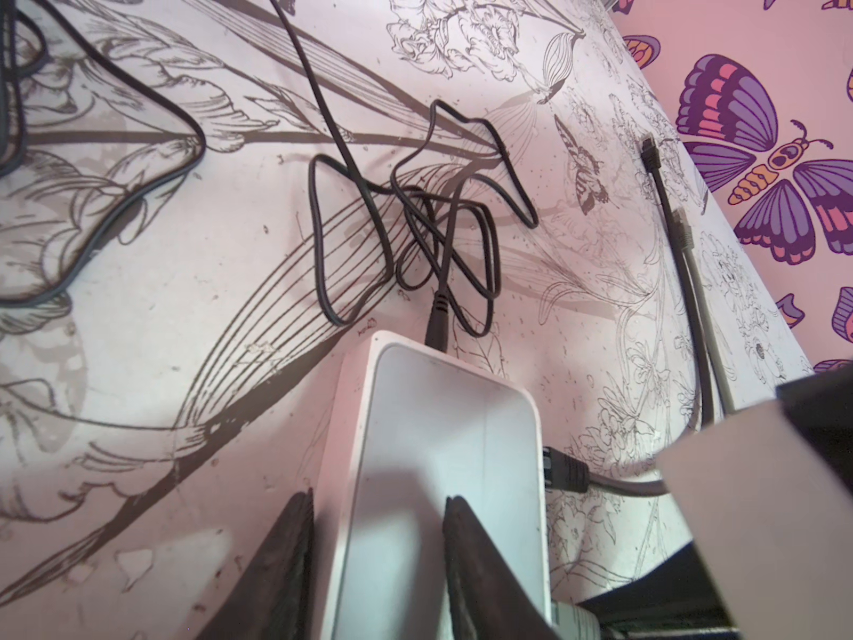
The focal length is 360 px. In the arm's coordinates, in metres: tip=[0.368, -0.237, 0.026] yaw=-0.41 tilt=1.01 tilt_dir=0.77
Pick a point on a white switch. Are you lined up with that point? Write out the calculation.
White switch: pixel (446, 422)
Going straight down, the gripper lands at: (375, 520)
Gap right in the picture ≈ 0.017 m
Gap up in the picture ≈ 0.023 m
Picture right, in the arm's axes = (cos(yaw), sin(yaw)) = (cos(-0.41), sin(-0.41)) = (0.917, -0.399)
Picture up, in the arm's axes = (-sin(yaw), cos(yaw)) = (0.399, 0.917)
Move = gap right × picture right + gap up × picture up = 0.017 × (0.917, -0.399) + 0.023 × (0.399, 0.917) = (0.025, 0.014) m
Target = tip + move = (0.368, -0.237) + (0.025, 0.014) = (0.393, -0.223) m
Distance to move = √(0.025² + 0.014²) = 0.029 m
Lined up (within 0.02 m)? 0.029 ≥ 0.02, so no
